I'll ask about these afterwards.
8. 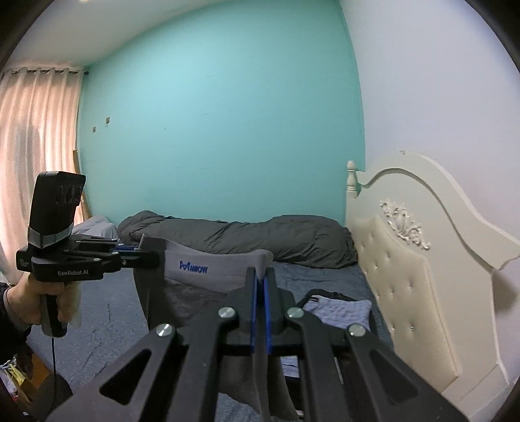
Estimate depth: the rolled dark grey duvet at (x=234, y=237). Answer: 1222 millimetres
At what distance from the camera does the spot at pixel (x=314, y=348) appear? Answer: 61 millimetres
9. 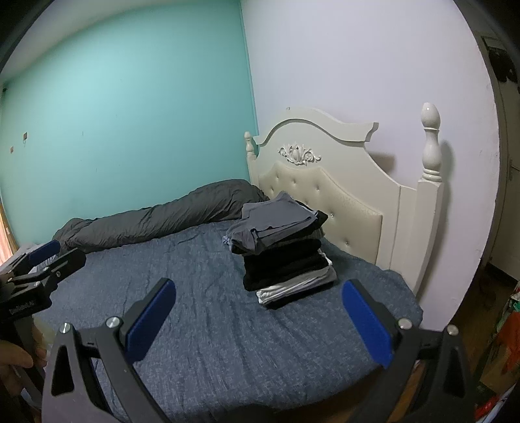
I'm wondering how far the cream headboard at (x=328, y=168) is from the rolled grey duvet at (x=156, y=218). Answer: 1086 millimetres
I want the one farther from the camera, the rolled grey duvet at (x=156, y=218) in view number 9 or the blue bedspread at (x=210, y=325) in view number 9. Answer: the rolled grey duvet
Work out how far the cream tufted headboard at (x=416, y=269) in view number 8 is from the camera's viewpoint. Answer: 443 millimetres
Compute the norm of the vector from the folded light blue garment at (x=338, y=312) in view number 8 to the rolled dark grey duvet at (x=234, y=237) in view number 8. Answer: 887 millimetres
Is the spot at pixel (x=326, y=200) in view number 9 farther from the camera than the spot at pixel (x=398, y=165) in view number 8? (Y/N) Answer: Y
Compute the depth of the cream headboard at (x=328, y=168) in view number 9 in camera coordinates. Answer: 772 millimetres
